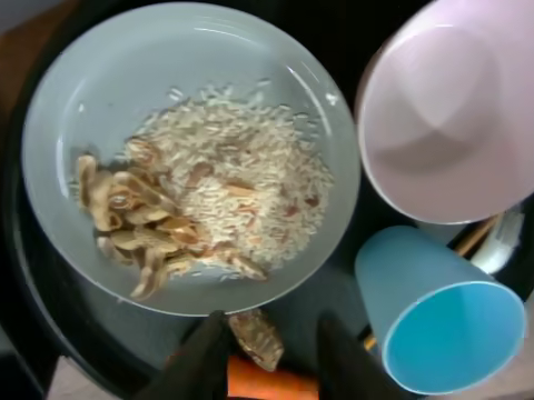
> Where would the round black tray at 120,338 land, bottom or top, once the image is given a quarter-turn counterclockwise? Format: JSON
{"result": "bottom"}
> Scanning the photo from the right edge inward, does the orange carrot at 254,383 show up later than the cup at 446,316? Format: JSON
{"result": "yes"}
> Between the orange carrot at 254,383 and the cup at 446,316, which has the smaller pixel column number, counting from the image's left edge: the cup at 446,316 or the orange carrot at 254,383? Format: JSON
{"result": "the orange carrot"}
> In which direction, right or left, would the round black tray at 120,338 travel across the frame if it were brought toward the middle? Format: JSON
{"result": "right"}
